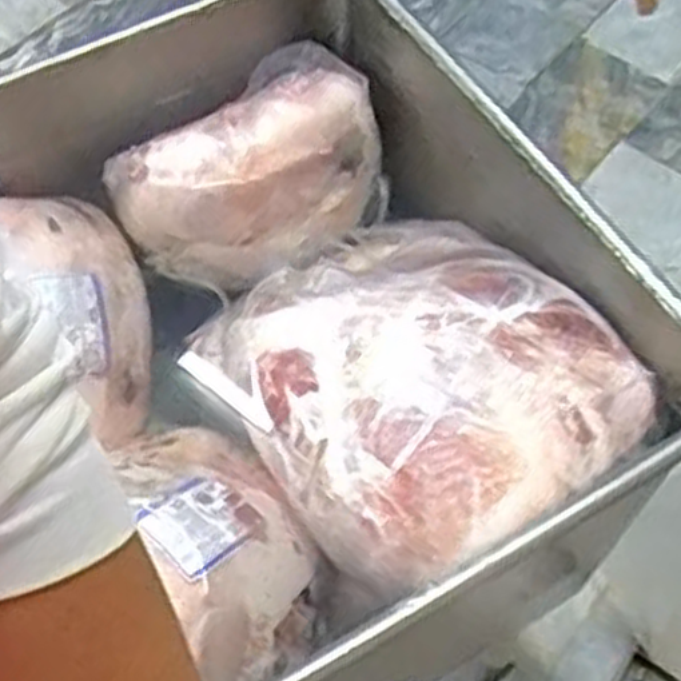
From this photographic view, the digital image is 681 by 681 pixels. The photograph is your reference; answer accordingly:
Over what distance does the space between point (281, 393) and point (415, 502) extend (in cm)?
15.4

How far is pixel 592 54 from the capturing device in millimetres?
1986

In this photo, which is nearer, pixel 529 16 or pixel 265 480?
pixel 265 480

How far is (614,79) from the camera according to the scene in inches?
78.96

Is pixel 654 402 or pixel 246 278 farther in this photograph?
pixel 246 278

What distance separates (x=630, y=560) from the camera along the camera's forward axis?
1.303 metres

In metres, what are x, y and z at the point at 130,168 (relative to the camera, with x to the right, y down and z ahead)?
(-0.215, -0.176, 1.071)

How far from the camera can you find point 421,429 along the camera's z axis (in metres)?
0.922

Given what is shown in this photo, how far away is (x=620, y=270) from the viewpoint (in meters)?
0.938

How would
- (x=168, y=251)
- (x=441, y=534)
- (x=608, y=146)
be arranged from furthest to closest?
1. (x=608, y=146)
2. (x=168, y=251)
3. (x=441, y=534)

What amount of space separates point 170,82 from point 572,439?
1.836 feet

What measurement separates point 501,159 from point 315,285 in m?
0.215

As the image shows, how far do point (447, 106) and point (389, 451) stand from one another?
1.233 feet

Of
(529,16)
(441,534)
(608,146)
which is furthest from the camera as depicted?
(529,16)

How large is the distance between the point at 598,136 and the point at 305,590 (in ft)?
4.213

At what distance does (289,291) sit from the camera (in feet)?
3.372

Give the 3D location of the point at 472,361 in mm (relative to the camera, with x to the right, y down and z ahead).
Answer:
(115, 18, 943)

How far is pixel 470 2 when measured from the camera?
2.074 meters

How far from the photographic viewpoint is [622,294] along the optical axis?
0.948 m

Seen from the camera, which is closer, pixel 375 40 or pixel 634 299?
pixel 634 299

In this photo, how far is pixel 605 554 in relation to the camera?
1.352 meters

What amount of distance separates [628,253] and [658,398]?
138 mm

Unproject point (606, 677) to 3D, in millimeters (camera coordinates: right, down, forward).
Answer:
(344, 436, 1415)
